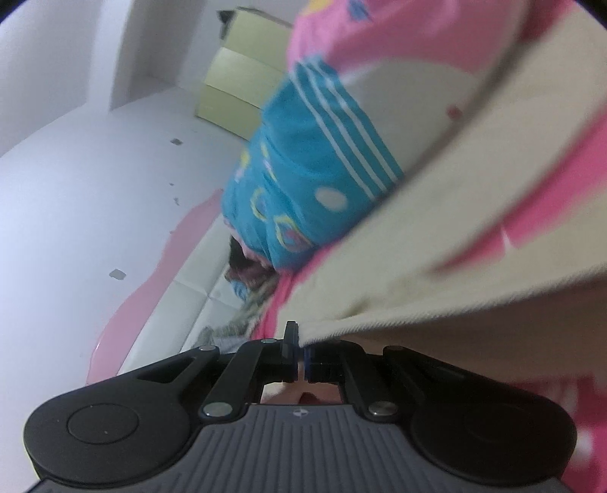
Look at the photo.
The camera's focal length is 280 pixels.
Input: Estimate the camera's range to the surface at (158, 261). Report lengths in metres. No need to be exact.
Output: 1.35 metres.
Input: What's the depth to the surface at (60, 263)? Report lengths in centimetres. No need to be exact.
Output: 108 centimetres.
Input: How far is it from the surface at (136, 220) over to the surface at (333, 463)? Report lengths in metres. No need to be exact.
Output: 1.70 metres.
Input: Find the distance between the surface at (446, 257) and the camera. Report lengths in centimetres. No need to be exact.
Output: 25 centimetres.
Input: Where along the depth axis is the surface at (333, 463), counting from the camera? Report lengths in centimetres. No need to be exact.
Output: 4 centimetres.
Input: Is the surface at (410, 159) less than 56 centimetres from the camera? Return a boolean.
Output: True
